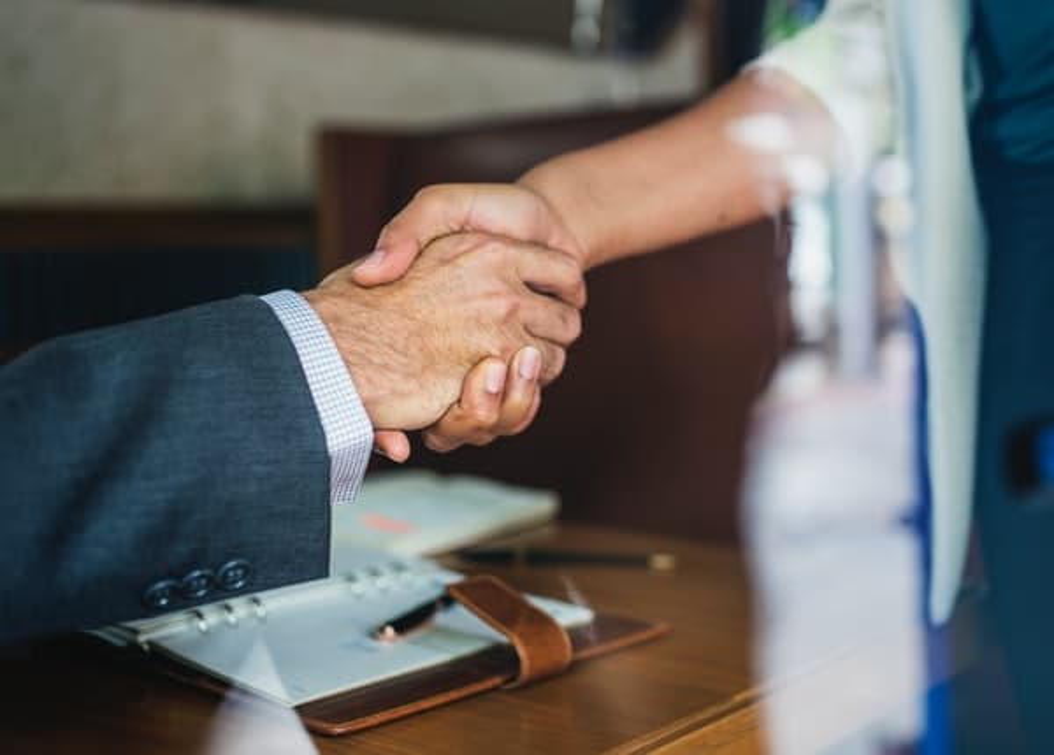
Prompt: Tell me the distance from the viewpoint to the black pen at 568,557. Give it in cm.
Response: 108.3

Prompt: Find the real distance, not the image one, between the brown leather planner at 464,671 and the black pen at 568,557. Give it in cm.
Response: 23.5

Prompt: Checking: how far is the notebook page at 339,634 from my camera right now? Give it in cm.
Response: 89.0

Prompt: Is the spot at pixel 1030,359 nearer the camera than the white shirt sleeve at 329,394, or is it the reverse?
Response: white shirt sleeve at 329,394

